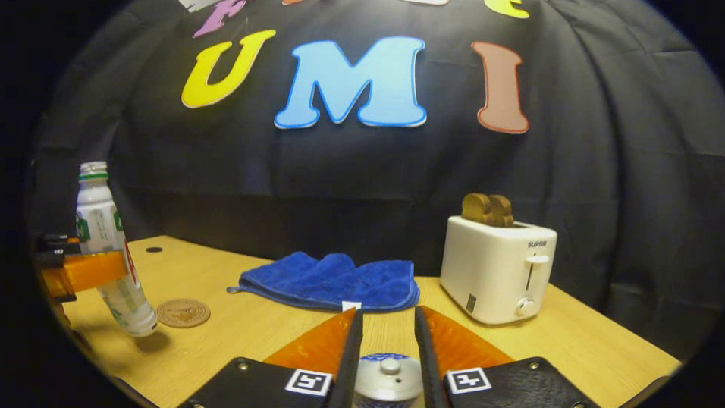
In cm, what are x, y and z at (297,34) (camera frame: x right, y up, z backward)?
(-21.3, 58.3, -53.7)

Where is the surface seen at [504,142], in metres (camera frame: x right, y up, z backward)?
(0.333, 0.167, -0.481)

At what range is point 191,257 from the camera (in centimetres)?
51.5

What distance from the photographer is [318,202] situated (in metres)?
0.55

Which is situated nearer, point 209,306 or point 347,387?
point 347,387

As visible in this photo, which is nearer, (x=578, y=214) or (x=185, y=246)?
(x=578, y=214)

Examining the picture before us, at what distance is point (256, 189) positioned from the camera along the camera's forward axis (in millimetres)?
566

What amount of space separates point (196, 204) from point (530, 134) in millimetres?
952

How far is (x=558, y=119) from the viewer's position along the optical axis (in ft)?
1.43

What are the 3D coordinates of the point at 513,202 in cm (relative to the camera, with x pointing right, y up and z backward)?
(35.4, 0.6, -48.6)

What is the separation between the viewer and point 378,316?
33.0 cm

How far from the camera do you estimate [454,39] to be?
0.48m

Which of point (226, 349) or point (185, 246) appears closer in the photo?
point (226, 349)

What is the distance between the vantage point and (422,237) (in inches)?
20.51

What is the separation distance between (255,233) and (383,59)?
1.977ft

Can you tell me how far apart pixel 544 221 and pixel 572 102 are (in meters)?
0.38

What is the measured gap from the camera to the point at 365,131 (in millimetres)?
514

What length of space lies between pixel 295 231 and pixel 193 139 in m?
0.46

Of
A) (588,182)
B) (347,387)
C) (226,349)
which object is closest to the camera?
(347,387)

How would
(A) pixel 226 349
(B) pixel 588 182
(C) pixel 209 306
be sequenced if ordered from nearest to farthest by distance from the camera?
(A) pixel 226 349
(C) pixel 209 306
(B) pixel 588 182

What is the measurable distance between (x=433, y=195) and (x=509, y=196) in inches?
7.39

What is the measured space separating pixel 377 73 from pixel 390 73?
31mm

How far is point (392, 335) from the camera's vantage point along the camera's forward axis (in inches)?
10.81
